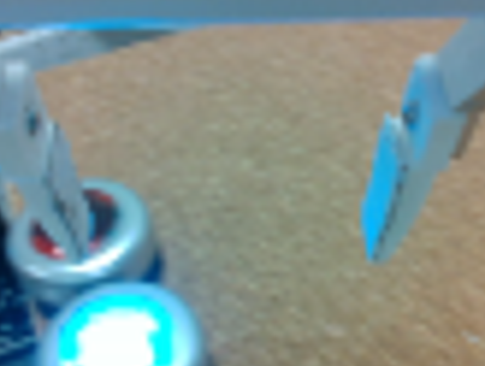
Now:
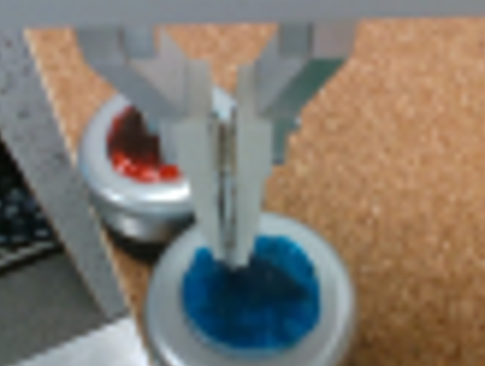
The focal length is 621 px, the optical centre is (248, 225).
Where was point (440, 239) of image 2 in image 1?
[298, 310]
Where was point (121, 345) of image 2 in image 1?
out of view
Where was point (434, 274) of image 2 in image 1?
[289, 339]
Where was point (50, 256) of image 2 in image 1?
hidden
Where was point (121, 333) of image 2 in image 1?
out of view
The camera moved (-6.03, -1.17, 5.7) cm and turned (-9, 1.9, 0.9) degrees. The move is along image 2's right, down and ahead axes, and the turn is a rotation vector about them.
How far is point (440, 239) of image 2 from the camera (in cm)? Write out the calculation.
Same point in image 1: (298, 310)
Lens distortion: small
With the camera's turn undone = (298, 310) rotated by (9, -1.9, -0.9) degrees = (277, 211)
Parallax in x = 277 − 440 = -163 px
Pixels from centre = 277 − 248 = 29 px
Depth = (focal length × move right − pixels from centre × move ahead) / parallax = (621 × (-6.03) − 29 × 5.7) / (-163) = (-3744.63 − 165.3) / (-163) = -3909.93 / (-163) = 24.0 cm
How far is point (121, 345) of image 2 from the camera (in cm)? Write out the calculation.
Same point in image 1: out of view, so can't triangulate
Estimated depth ≈ 71.1 cm
